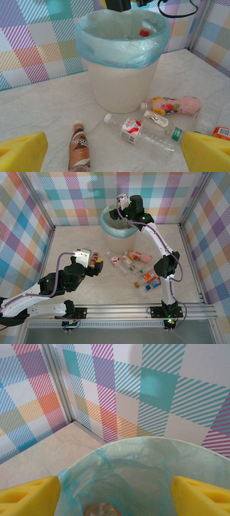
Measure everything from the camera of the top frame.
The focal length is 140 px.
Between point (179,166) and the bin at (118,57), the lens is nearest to the bin at (118,57).
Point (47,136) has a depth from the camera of 46.8 centimetres.
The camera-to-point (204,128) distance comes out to 42.7 centimetres.
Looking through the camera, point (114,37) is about 52.5 centimetres away.
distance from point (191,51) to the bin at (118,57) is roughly 77.3 centimetres
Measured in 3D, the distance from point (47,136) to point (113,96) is 25.9 centimetres.
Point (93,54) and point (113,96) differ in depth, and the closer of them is point (93,54).
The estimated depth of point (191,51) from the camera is 90.3 centimetres.
